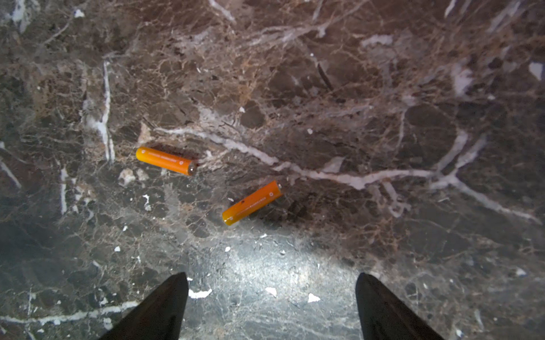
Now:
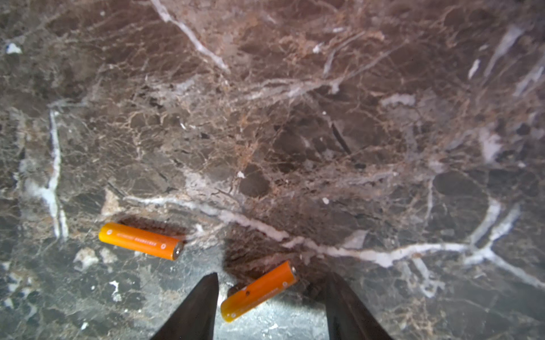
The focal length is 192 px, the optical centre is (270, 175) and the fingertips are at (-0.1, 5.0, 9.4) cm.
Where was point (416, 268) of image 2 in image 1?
[385, 191]
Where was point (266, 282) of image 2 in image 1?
[257, 193]
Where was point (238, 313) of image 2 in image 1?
[235, 217]
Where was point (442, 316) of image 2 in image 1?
[407, 235]
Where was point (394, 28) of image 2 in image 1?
out of view
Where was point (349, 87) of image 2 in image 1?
[334, 31]
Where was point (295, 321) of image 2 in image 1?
[281, 232]
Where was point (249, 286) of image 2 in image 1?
[245, 198]
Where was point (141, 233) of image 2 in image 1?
[165, 154]
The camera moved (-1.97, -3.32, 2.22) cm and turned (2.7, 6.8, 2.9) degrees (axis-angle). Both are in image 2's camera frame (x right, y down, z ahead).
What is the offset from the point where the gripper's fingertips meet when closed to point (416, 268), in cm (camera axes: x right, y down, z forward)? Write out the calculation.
Same point in image 1: (385, 191)
Lens distortion: small
Without the rotation = (385, 191) rotated by (-2.7, -6.8, -2.9) degrees = (357, 194)
Disparity in y = 194 - 268 = -74 px
Pixels from centre = 194 - 175 = 19 px
Depth = (focal length * move down - pixels from centre * move ahead) / disparity = (192 * (-3.32) - 19 * 2.22) / (-74) = (-637.44 - 42.18) / (-74) = -679.62 / (-74) = 9.2 cm
Right of the camera ≈ 7.0 cm
Down from the camera ≈ 4.2 cm
From the fingertips = (right, down, depth) - fingertips = (7.0, 4.2, 9.2) - (-0.1, 5.0, 9.4) = (7.1, -0.8, -0.2) cm
Between the fingers? no
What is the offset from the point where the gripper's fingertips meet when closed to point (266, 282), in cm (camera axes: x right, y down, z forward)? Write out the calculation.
Same point in image 1: (257, 193)
Lens distortion: small
Without the rotation = (257, 193) rotated by (-2.7, -6.8, -2.9) degrees = (235, 204)
Disparity in y = 204 - 282 = -78 px
Pixels from centre = 204 - 175 = 29 px
Depth = (focal length * move down - pixels from centre * move ahead) / disparity = (192 * (-3.32) - 29 * 2.22) / (-78) = (-637.44 - 64.38) / (-78) = -701.82 / (-78) = 9.0 cm
Right of the camera ≈ -0.2 cm
Down from the camera ≈ 4.7 cm
From the fingertips = (right, down, depth) - fingertips = (-0.2, 4.7, 9.0) - (-0.1, 5.0, 9.4) = (-0.1, -0.3, -0.4) cm
Between the fingers? yes
